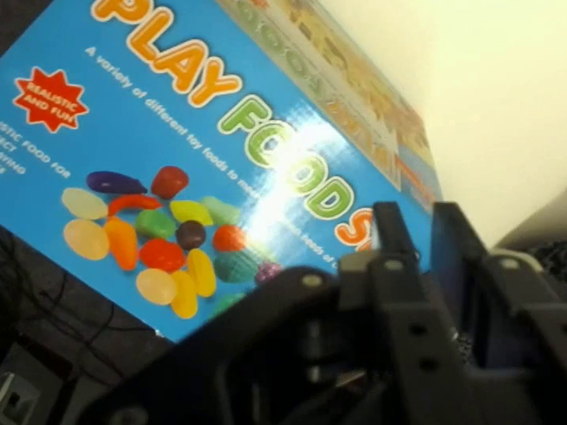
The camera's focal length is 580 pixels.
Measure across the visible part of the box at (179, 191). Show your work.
True size ~ 25.3 cm
Endpoints: (93, 287), (334, 21)
Size in pixels = sqrt((334 - 93)**2 + (287 - 21)**2) = 359 px
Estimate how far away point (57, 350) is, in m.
2.237
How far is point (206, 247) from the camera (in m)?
0.349
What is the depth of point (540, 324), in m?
0.098
